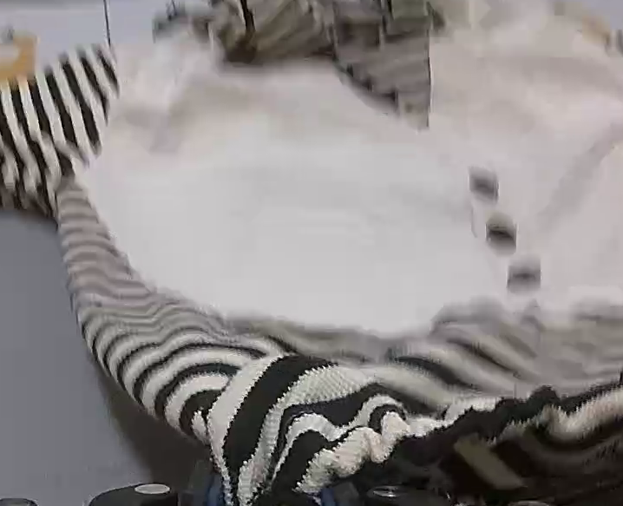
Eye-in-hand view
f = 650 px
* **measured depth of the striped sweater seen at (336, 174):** 398 millimeters
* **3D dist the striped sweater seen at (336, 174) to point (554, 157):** 161 millimeters
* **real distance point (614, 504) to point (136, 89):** 385 millimeters
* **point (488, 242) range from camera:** 370 millimeters
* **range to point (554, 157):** 430 millimeters
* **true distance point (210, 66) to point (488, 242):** 232 millimeters
